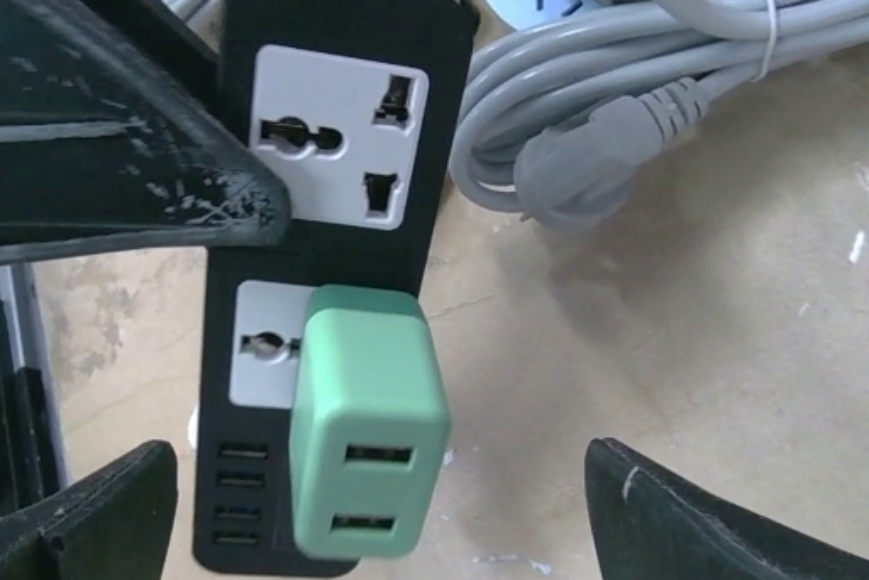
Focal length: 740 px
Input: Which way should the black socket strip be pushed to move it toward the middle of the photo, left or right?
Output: right
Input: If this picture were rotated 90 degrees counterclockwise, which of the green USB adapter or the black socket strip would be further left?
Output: the black socket strip
